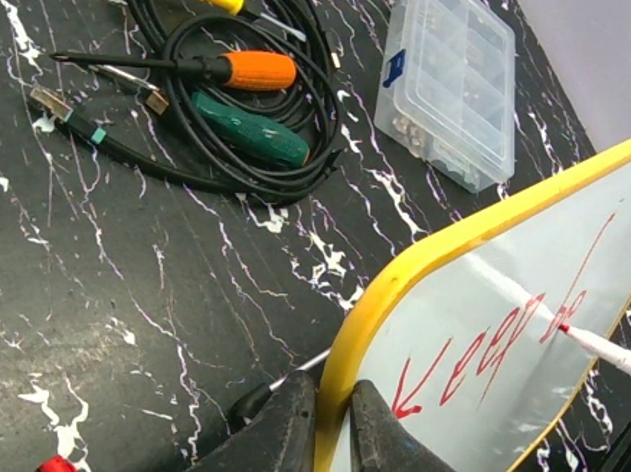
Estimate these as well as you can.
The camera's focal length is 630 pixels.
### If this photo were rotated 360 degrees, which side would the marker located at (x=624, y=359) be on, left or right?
right

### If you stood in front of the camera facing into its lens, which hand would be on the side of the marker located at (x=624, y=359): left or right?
left

